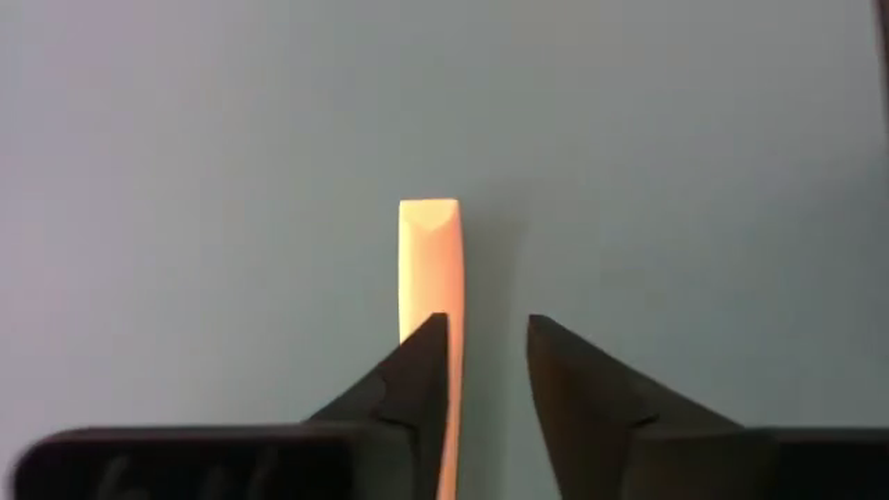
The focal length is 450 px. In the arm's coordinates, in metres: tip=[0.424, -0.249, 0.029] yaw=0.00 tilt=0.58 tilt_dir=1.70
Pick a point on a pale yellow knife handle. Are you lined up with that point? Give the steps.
Pale yellow knife handle: at (429, 264)
Going straight down, the gripper lands at: (489, 338)
Offset right in the image ≈ -0.017 m
Offset up in the image ≈ 0.020 m
Image right, in the arm's axes = (cos(yaw), sin(yaw)) = (cos(0.00), sin(0.00)) = (1.000, 0.000)
Image up, in the arm's axes = (-sin(yaw), cos(yaw)) = (0.000, 1.000)
Move = offset right × image right + offset up × image up = -0.017 × (1.000, 0.000) + 0.020 × (0.000, 1.000) = (-0.017, 0.020) m
Goal = tip + move = (0.424, -0.249) + (-0.017, 0.020) = (0.407, -0.229) m
Length of the move = √((-0.017)² + 0.020²) = 0.026 m
Lined up (within 0.02 m)? 0.026 ≥ 0.02, so no
